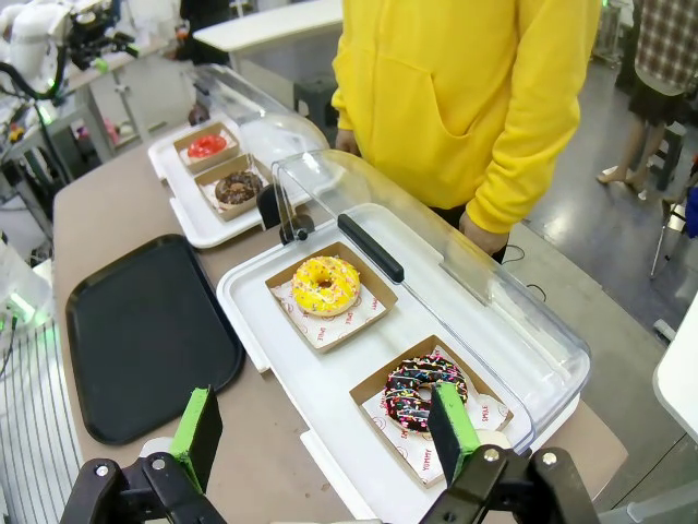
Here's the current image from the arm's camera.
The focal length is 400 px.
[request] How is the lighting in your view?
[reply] Bright
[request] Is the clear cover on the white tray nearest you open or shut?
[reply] Open
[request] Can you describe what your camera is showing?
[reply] My gripper is over a table with donuts in cardboard holders on white trays with clear lids and an empty black tray, while a person in a yellow hoodie stands on the far side.
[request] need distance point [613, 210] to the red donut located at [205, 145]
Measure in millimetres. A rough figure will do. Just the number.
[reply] 2136
